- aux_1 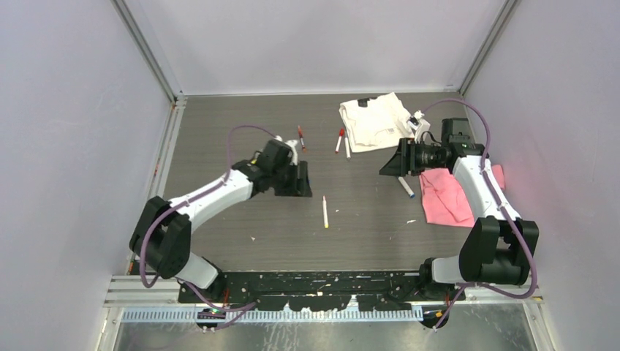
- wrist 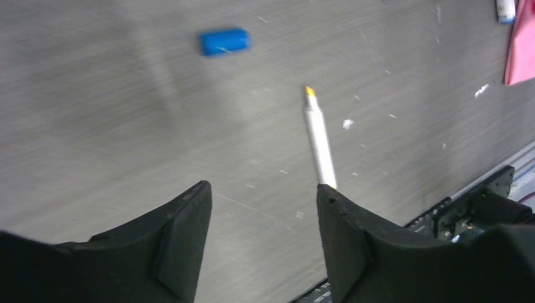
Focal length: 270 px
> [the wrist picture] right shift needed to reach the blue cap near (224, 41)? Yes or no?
No
